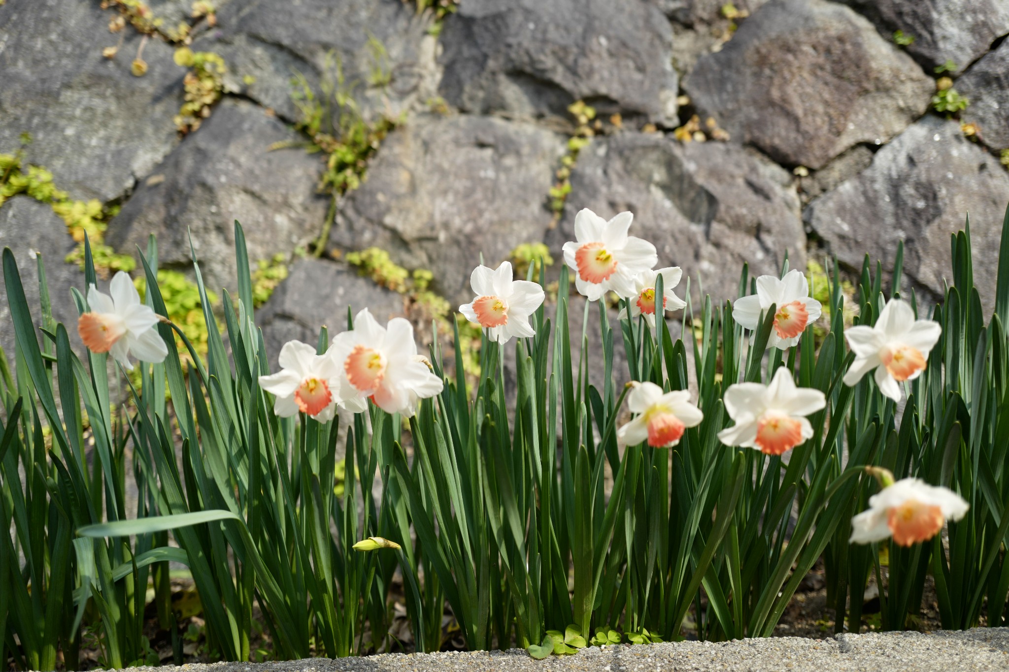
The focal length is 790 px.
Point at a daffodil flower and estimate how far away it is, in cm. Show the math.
Position in the image: (907, 513)
Edges: (852, 526), (963, 500)
Size in the image = √((963 - 852)² + (526 - 500)²) = 114 px
Actual size ≈ 8.8 cm
Depth = focal length · actual size / size in the image = 790 · 8.8 / 114 = 61.0 cm
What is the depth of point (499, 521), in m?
0.786
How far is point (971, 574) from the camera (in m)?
0.812
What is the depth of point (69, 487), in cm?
79.1
